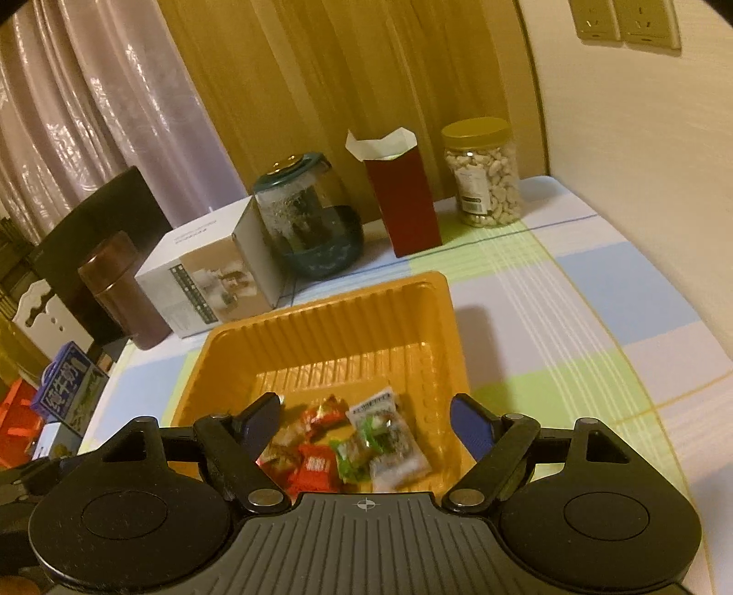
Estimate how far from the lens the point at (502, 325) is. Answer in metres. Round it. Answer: 0.32 m.
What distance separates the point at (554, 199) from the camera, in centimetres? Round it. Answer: 44 cm.
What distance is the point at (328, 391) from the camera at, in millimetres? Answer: 336 mm.
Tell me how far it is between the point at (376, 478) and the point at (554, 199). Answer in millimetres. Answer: 457 mm.
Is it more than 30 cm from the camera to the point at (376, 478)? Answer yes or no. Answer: No.
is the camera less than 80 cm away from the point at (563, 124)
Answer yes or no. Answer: Yes.
